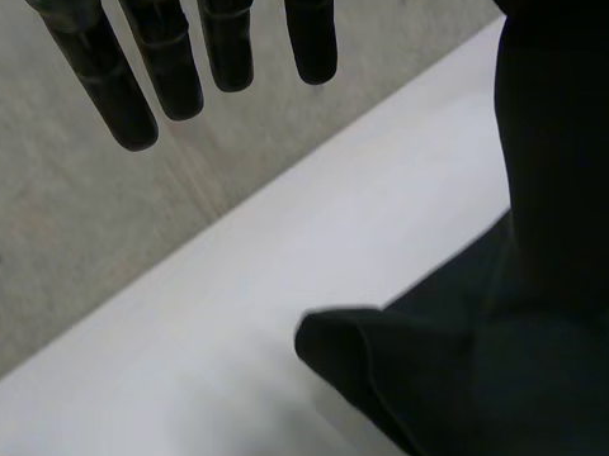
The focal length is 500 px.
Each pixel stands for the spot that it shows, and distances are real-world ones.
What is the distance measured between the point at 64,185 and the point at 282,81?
0.288 m

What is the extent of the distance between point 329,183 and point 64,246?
0.287 m

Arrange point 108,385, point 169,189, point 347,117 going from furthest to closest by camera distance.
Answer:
point 347,117
point 169,189
point 108,385

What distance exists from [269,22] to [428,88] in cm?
21.9

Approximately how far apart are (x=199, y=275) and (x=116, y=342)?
98 mm

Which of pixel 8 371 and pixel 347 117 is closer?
pixel 8 371

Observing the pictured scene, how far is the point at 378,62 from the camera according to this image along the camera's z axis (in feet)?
2.337

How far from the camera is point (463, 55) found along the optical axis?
0.713 meters

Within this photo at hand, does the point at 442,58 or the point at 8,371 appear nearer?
the point at 8,371

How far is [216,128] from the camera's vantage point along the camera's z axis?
0.600m

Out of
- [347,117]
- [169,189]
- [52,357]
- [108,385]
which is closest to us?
[108,385]

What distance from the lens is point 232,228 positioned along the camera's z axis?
557 millimetres

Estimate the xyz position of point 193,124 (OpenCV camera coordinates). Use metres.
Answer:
(-0.129, -0.121, 0.585)

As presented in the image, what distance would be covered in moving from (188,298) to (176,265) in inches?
3.48

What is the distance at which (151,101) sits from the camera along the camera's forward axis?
55.9cm

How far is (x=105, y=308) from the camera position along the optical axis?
53.6 centimetres

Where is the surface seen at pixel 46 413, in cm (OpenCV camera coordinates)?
(-21.3, 15.3, 41.1)

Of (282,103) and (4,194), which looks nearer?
(4,194)

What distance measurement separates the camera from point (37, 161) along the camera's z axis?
1.664ft

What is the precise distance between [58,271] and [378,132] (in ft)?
1.265

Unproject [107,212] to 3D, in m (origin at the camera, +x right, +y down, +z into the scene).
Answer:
(-0.215, -0.017, 0.547)

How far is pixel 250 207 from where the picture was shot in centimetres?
59.1

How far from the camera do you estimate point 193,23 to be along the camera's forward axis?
0.572 meters
